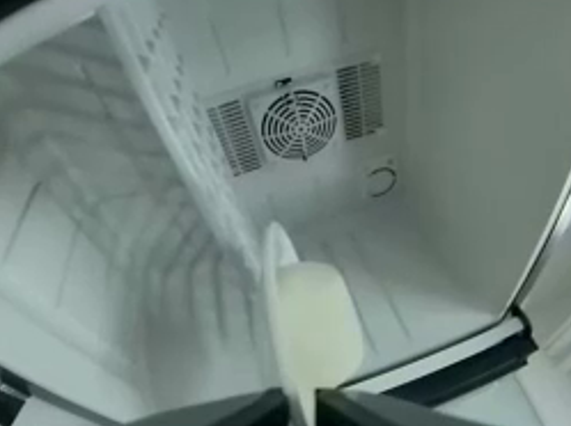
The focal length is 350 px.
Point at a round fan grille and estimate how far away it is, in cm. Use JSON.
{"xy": [299, 122], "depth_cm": 34.4}
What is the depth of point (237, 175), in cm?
37.6
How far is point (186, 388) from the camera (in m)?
0.35
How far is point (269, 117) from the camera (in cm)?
33.5
